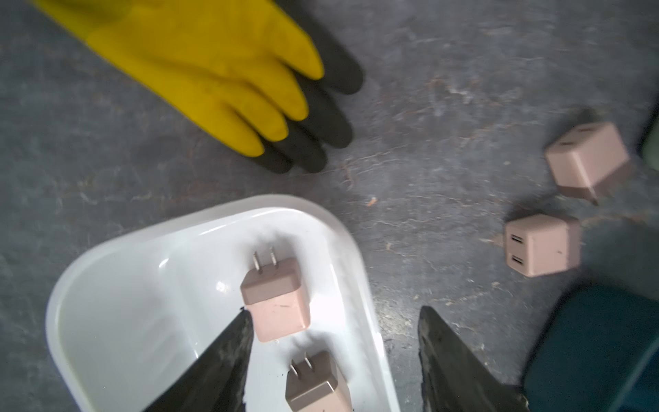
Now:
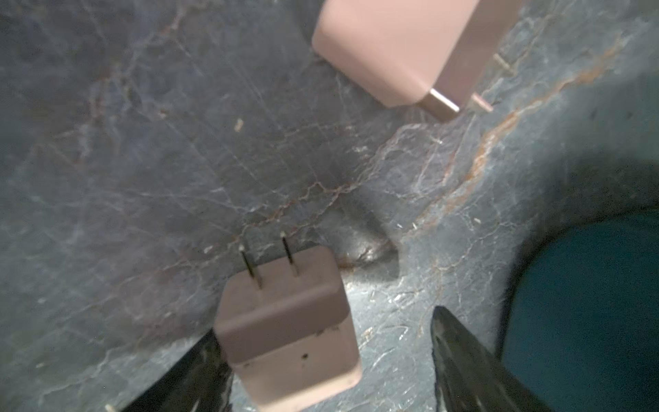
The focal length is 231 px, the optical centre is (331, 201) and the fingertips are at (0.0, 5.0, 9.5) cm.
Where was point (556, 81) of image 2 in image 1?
[621, 213]
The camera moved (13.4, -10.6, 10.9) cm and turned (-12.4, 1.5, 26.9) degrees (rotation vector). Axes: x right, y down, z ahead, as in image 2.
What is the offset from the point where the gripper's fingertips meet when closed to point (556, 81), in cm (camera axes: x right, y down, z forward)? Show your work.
Same point in image 1: (621, 213)
Lens distortion: small, but non-square pixels can throw off triangulation
Estimated depth ≈ 9.8 cm
Right of the camera ≈ 9.6 cm
Down from the camera ≈ -4.8 cm
Offset = (right, down, depth) - fingertips = (9.6, -4.8, 9.8) - (0.0, 5.0, 9.5) = (9.6, -9.8, 0.3) cm
Between the fingers? no
